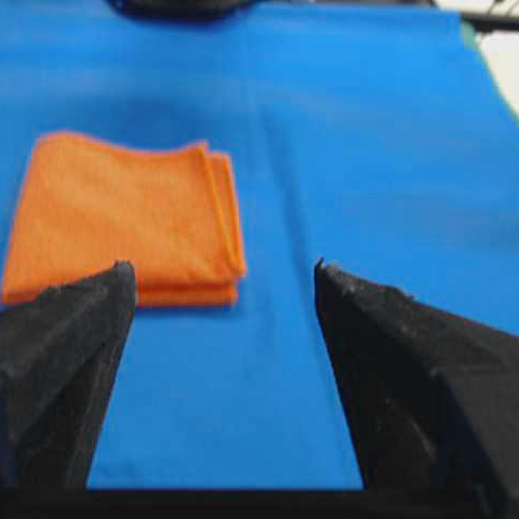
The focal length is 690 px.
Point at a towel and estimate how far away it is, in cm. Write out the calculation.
Position in the image: (119, 217)
Opposite edges: (14, 218), (238, 221)
Span in the image = sqrt((238 - 14)^2 + (221 - 218)^2) = 224 px
True span: about 14.7 cm
Depth = focal length * true span / span in the image = 690 * 14.7 / 224 = 45.3 cm
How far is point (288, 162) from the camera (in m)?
0.551
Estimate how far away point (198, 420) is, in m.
0.365
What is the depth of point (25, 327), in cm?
11.2
